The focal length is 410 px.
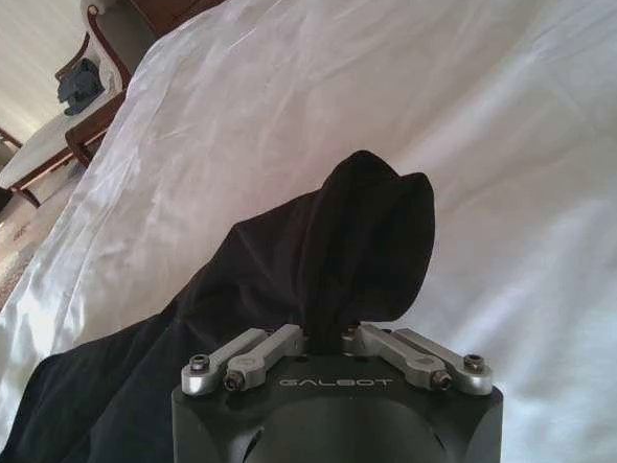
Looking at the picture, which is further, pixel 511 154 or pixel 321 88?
pixel 321 88

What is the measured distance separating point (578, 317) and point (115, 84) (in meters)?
3.185

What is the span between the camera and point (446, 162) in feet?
1.198

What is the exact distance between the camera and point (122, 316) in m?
0.502

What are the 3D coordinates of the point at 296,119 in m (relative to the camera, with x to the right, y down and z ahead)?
(-0.016, -0.151, 0.549)

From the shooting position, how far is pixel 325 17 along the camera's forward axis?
69.5cm

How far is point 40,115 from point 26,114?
12.3cm

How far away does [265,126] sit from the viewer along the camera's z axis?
584 mm

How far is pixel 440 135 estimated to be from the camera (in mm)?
389

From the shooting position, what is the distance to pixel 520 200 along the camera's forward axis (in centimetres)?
29.6

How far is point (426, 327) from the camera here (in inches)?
10.80

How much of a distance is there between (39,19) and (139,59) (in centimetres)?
108.3

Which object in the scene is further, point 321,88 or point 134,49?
point 134,49

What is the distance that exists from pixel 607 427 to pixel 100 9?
10.016 feet

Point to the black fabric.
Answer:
[374,234]

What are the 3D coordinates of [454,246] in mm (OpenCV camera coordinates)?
(107, 11, 300)

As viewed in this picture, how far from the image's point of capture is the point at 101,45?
2.587m

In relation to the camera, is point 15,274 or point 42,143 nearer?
point 15,274
